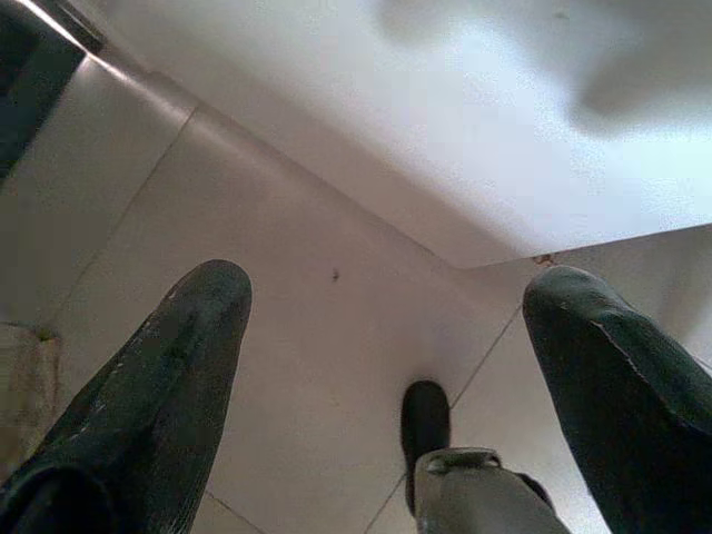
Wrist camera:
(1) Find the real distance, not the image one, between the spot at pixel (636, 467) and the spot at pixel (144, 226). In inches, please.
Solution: 29.3
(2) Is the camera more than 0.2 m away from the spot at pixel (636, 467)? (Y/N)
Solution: N
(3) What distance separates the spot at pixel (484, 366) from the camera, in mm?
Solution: 650
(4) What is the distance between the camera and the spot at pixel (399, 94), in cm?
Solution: 22.0
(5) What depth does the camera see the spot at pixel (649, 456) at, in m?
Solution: 0.064
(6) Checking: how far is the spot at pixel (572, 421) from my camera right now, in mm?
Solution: 84
